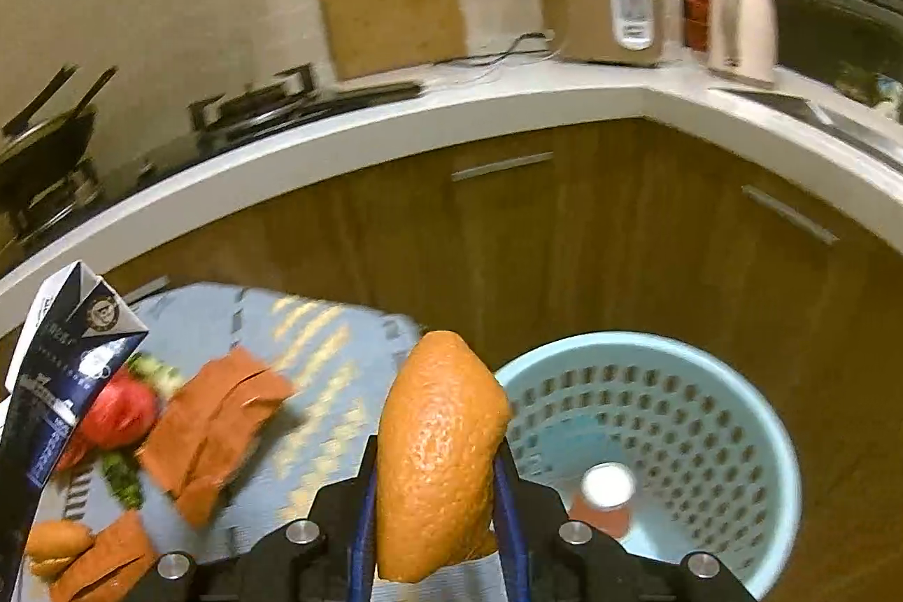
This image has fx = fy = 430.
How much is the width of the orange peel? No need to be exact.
3 centimeters
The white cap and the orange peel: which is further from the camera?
The white cap
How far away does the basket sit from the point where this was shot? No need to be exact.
36 centimeters
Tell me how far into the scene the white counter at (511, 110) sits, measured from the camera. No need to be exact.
46 centimeters
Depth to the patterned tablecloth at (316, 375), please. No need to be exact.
29 centimeters
